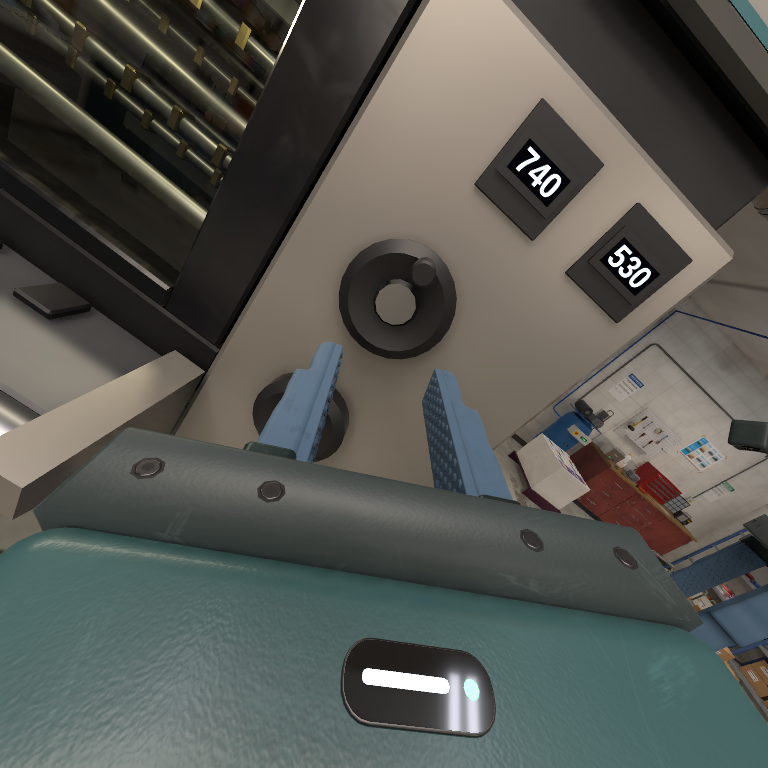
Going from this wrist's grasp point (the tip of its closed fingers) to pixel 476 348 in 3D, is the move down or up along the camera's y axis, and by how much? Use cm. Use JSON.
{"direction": "up", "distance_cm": 2.6}

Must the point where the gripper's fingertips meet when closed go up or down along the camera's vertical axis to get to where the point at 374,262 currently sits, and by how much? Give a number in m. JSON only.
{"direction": "up", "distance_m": 0.082}

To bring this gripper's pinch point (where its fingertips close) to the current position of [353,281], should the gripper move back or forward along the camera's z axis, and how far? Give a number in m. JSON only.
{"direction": "forward", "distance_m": 0.084}

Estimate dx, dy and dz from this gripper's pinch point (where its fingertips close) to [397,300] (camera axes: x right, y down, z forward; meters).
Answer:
(0.010, -0.057, 0.085)

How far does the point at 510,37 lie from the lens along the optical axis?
0.20 meters

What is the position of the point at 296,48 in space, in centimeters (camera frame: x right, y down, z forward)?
(-5.9, -22.8, 21.9)

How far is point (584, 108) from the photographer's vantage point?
8.15 inches

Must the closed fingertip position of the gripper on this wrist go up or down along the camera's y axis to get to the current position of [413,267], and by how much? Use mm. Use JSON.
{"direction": "up", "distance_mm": 64}

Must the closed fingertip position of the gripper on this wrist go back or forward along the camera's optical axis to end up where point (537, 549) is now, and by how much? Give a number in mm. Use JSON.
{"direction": "back", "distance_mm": 91}

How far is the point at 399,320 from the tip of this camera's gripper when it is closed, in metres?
0.10

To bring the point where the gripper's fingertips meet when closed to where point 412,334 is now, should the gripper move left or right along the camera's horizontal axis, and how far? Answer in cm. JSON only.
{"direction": "right", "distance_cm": 2.2}

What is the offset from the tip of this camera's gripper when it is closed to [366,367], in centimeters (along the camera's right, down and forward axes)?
(-1.7, -1.1, 14.9)

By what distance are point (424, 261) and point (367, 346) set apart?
0.09 metres

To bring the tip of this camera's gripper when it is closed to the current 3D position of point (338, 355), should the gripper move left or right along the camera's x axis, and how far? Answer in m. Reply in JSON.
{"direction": "left", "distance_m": 0.019}

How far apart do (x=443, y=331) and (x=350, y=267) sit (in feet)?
0.28

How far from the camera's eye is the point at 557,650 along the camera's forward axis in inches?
1.82

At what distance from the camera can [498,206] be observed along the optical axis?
0.23m

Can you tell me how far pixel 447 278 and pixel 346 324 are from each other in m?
0.08

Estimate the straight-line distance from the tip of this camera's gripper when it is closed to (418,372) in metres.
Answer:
0.15

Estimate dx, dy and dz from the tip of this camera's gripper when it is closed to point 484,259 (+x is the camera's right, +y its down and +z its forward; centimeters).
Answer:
(7.8, -9.2, 9.8)
